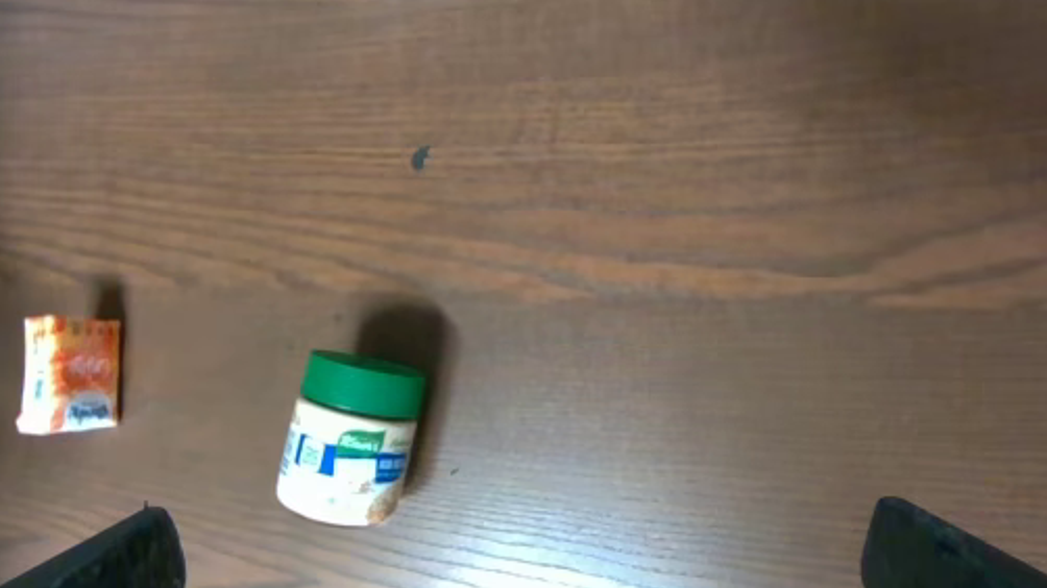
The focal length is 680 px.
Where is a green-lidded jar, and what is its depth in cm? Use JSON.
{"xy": [361, 393], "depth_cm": 35.0}
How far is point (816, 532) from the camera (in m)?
0.342
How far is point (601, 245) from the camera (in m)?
0.383
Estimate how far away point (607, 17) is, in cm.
39.1
